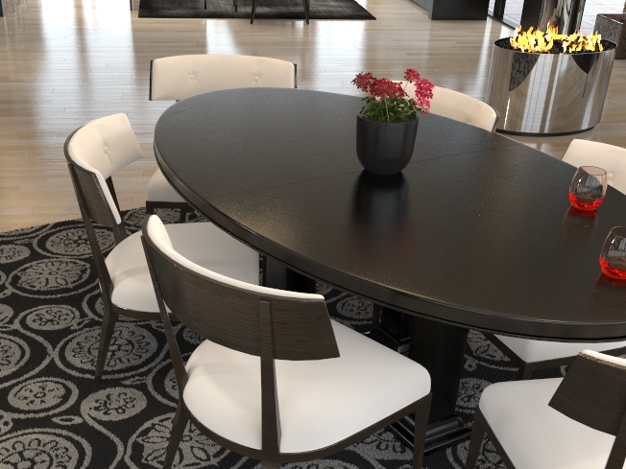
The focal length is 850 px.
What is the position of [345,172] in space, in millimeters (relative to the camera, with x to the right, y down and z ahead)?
(97, -185, 2627)

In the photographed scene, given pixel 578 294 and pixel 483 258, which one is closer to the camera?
pixel 578 294

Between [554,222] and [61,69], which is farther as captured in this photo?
[61,69]

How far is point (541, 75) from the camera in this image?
18.3ft

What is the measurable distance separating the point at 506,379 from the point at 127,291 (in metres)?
1.35

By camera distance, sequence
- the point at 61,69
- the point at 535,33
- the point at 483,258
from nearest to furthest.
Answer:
1. the point at 483,258
2. the point at 535,33
3. the point at 61,69

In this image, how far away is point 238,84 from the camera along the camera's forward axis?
3.86m

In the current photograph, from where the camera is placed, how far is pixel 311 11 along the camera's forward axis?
31.7ft

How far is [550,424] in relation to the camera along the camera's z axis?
203 centimetres

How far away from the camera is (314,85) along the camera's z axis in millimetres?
6758

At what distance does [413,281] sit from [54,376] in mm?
1480

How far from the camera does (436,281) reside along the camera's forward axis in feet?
6.44

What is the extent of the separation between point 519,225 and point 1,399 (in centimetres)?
172

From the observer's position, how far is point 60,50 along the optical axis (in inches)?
296

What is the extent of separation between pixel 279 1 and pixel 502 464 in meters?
8.39

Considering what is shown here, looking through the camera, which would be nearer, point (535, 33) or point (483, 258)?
point (483, 258)

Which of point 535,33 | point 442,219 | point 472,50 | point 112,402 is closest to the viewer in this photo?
point 442,219

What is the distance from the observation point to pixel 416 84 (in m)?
2.56

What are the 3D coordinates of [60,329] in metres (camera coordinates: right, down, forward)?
(-0.95, 0.35, 3.15)

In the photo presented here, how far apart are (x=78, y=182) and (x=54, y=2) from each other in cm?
781

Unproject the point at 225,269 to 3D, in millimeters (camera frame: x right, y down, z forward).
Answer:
(-281, 111, 2717)

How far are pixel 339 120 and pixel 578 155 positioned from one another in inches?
32.7

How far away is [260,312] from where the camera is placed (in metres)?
1.81
